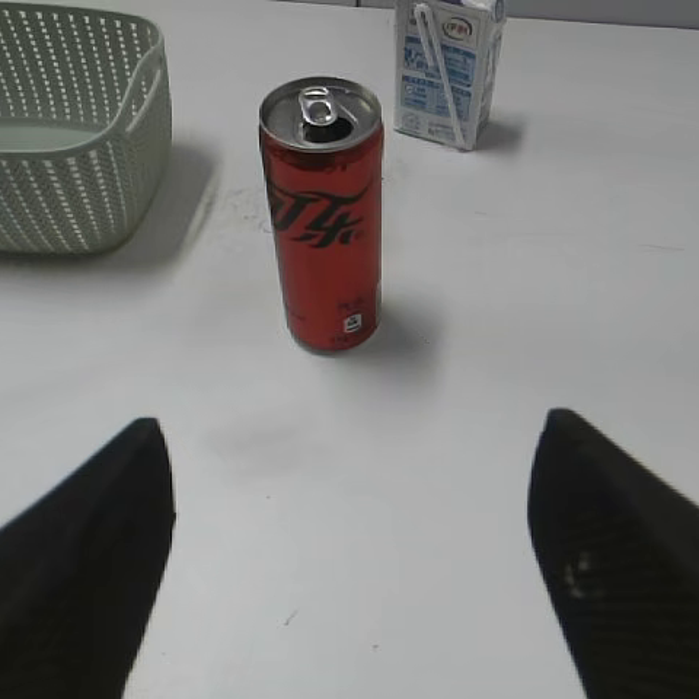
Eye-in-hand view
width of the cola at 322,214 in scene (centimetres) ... 6
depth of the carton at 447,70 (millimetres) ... 500
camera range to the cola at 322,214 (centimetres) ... 34
